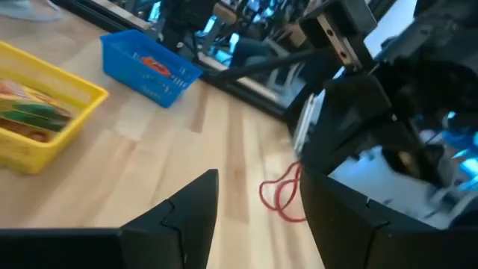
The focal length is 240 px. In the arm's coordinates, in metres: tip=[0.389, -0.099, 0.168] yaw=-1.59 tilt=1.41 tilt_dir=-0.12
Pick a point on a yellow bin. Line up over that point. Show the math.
Yellow bin: pixel (27, 154)
Where the gripper would land: below the image
Gap right in the image ≈ -0.144 m
Gap up in the image ≈ 0.083 m
Image right, in the arm's axes = (cos(yaw), sin(yaw)) = (cos(-1.59), sin(-1.59)) = (-0.019, -1.000)
Image up, in the arm's axes = (-sin(yaw), cos(yaw)) = (1.000, -0.019)
Move = gap right * image right + gap up * image up = -0.144 * (-0.019, -1.000) + 0.083 * (1.000, -0.019) = (0.086, 0.142) m
New position = tip + move = (0.389, -0.099) + (0.086, 0.142) = (0.475, 0.043) m
Distance to move = sqrt(0.086^2 + 0.142^2) = 0.166 m
Already lined up (within 0.02 m)? 0.166 >= 0.02, so no
